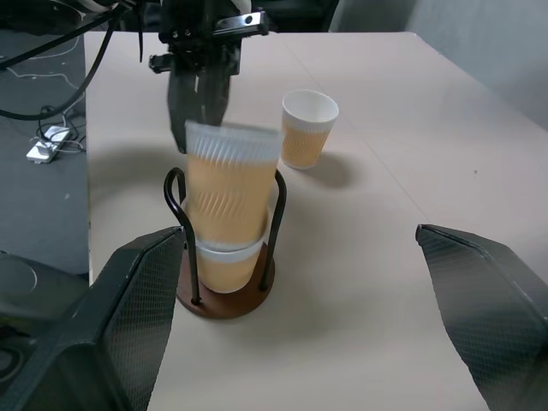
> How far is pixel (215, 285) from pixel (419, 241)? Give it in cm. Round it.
23 centimeters
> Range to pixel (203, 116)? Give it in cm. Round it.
24 centimeters
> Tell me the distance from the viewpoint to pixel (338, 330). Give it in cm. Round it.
32 centimeters
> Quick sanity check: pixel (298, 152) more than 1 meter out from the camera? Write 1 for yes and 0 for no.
0
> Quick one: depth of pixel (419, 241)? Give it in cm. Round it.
10 centimeters
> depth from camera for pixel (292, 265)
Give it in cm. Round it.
36 centimeters
